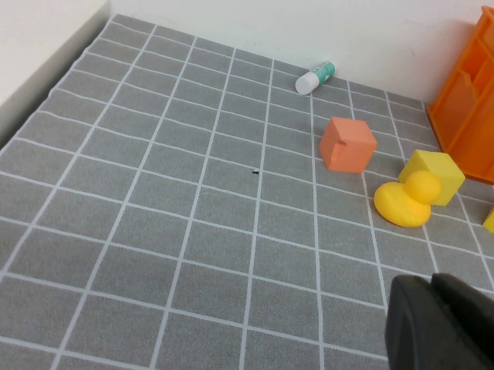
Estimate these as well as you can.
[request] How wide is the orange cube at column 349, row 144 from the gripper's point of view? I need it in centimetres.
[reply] 5.5 cm
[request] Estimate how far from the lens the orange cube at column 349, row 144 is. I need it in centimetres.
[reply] 43.0 cm
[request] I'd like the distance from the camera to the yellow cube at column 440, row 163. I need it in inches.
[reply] 16.3 in
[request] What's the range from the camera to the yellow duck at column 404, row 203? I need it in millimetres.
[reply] 399 mm
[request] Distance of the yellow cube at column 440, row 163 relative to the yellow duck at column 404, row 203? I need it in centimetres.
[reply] 5.3 cm
